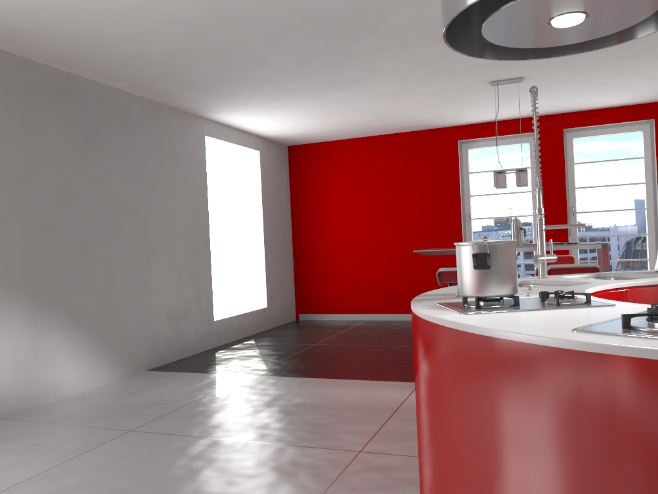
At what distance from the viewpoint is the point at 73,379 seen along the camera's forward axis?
4544 millimetres

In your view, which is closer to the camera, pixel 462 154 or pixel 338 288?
pixel 462 154

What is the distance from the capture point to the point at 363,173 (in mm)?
8082

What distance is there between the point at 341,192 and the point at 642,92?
3.91m

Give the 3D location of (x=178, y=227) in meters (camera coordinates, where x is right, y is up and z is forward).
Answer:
(-1.56, 0.20, 5.92)

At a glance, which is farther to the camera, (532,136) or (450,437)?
(532,136)

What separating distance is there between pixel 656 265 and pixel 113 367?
421cm

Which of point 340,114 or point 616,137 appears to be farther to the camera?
point 616,137

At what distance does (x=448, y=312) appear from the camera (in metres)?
1.66

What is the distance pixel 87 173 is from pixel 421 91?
3268 millimetres

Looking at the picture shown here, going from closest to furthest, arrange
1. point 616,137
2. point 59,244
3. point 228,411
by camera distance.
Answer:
point 228,411 → point 59,244 → point 616,137

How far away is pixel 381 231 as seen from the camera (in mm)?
8002

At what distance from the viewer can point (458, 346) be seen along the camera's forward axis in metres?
1.48

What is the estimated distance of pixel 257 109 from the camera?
6.16 meters

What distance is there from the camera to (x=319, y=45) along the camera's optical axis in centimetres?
429

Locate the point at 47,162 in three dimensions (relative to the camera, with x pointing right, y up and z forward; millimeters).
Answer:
(-2173, 652, 4394)

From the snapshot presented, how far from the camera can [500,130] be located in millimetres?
7397

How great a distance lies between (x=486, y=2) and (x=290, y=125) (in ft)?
17.7

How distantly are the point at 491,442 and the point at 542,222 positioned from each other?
5.54 ft

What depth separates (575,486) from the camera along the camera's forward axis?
1.16 m

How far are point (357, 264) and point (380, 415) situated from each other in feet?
15.1

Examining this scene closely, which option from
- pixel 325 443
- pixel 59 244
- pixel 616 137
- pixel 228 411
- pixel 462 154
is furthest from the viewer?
pixel 462 154

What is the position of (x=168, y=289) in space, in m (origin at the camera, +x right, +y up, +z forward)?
(-1.61, -0.42, 5.72)
